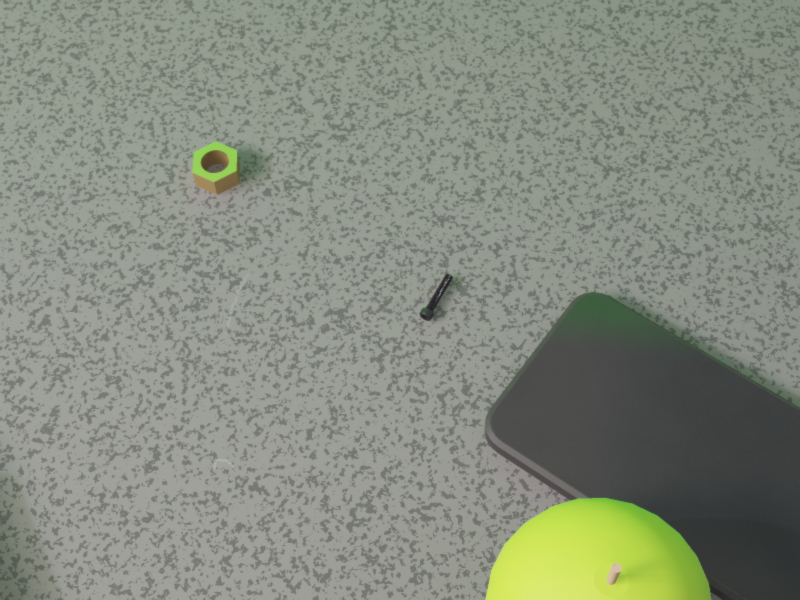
true distance the bolt @ (435,299) to the nut @ (213,158): 10.2 cm.
distant one of pixel (521,480), the nut @ (213,158): The nut @ (213,158).
the bolt @ (435,299) camera depth: 42.4 cm.
Euclidean pixel (201,100)–pixel (700,507): 24.1 cm.
more remote of pixel (494,170) and pixel (751,580): Pixel (494,170).
depth diff pixel (201,100) - pixel (153,508): 8.4 cm.
depth reading for pixel (745,509): 37.9 cm.
distance between pixel (153,508) and pixel (745,509): 18.6 cm.
